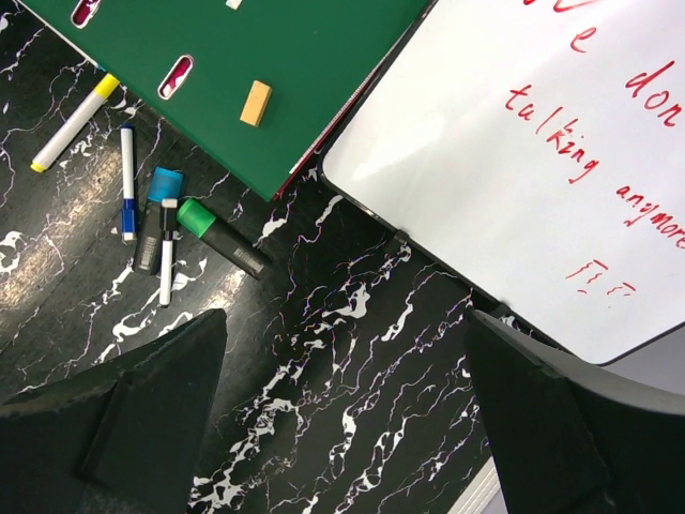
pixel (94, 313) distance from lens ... 419 millimetres
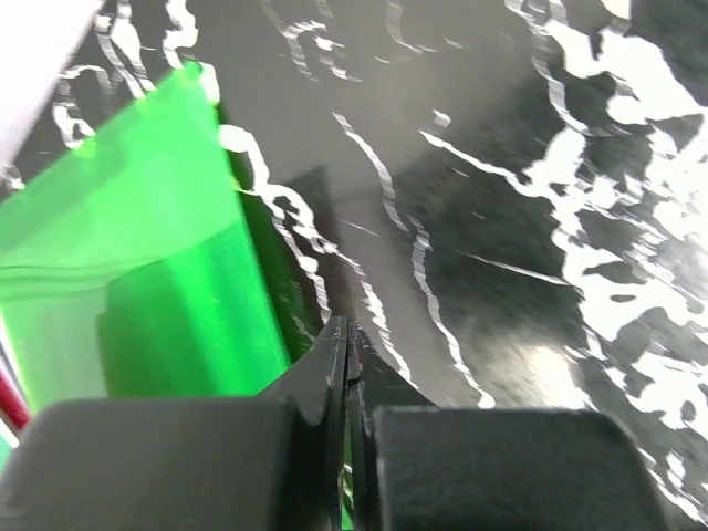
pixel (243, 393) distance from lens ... 250 millimetres
